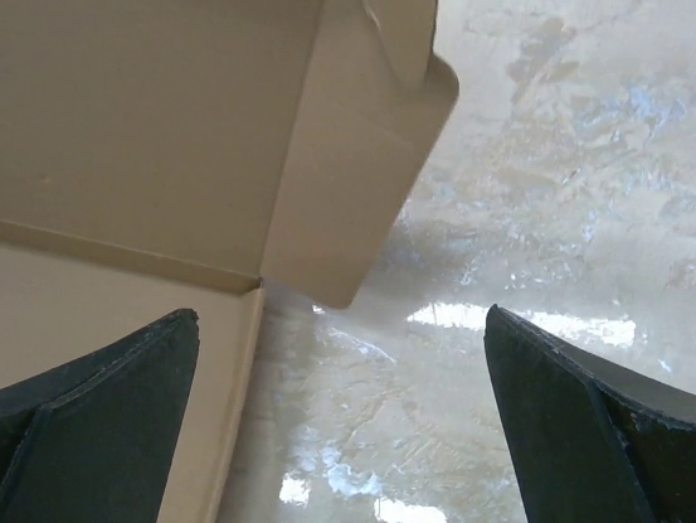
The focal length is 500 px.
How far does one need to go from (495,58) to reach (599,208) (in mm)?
134

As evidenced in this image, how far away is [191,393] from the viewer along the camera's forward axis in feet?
1.12

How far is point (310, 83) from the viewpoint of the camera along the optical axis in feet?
0.63

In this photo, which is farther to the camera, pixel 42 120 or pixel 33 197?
pixel 33 197

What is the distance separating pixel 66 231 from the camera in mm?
295

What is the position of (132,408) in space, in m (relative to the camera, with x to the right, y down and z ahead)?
(-0.045, 0.031, 0.103)

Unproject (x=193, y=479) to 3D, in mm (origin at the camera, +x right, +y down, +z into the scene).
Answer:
(-103, 145, 328)

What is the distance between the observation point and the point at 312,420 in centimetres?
32.6

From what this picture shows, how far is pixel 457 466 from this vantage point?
29.9cm

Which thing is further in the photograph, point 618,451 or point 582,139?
point 582,139

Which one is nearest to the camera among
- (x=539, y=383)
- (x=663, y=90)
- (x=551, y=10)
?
(x=539, y=383)

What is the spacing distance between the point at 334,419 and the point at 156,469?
21.7 cm

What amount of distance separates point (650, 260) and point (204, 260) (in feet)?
0.90

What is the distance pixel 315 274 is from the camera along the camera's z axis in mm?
280

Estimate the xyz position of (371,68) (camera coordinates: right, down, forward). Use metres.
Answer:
(0.009, -0.070, 0.179)

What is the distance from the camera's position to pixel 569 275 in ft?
1.02

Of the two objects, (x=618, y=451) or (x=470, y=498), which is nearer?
(x=618, y=451)

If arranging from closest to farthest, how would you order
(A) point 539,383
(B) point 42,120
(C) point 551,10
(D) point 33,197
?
1. (A) point 539,383
2. (B) point 42,120
3. (D) point 33,197
4. (C) point 551,10

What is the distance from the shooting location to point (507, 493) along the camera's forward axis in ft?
0.95

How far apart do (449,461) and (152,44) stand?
0.27m

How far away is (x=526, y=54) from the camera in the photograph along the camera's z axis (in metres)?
0.36

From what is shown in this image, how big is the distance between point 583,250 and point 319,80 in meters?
0.21

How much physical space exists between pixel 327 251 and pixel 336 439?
133 millimetres
